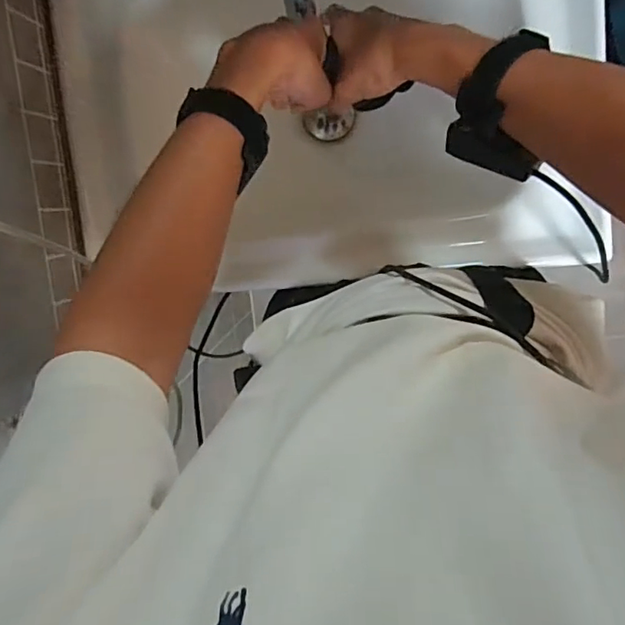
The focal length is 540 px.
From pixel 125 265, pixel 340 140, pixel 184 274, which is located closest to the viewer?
pixel 125 265

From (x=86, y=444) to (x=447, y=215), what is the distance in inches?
24.31

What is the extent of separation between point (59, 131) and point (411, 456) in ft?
1.766

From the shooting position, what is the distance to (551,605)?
184mm

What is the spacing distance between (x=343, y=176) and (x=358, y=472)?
574 millimetres

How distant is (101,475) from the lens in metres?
0.246

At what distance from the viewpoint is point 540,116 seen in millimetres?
309

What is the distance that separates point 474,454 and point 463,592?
6.1 cm

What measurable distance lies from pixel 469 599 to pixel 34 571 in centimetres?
16.1

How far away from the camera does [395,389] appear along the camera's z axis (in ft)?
0.964

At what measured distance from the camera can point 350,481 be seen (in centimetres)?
25.1

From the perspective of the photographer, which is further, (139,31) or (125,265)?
(139,31)

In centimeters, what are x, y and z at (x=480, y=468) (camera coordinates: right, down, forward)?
(7.3, 6.6, 23.9)

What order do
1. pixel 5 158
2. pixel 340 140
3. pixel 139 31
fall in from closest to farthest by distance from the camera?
1. pixel 5 158
2. pixel 139 31
3. pixel 340 140

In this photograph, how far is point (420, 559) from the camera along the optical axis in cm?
21.6

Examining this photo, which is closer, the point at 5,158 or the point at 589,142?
the point at 589,142

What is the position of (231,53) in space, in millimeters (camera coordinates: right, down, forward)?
(-58, -189, 374)

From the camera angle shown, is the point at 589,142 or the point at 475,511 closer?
the point at 475,511

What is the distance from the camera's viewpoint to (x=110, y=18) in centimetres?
57.3

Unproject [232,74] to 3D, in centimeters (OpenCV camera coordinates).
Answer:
(-5.6, -16.8, 36.2)

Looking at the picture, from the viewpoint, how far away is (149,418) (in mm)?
274

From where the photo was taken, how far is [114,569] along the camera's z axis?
8.71 inches

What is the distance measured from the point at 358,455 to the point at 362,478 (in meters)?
0.013
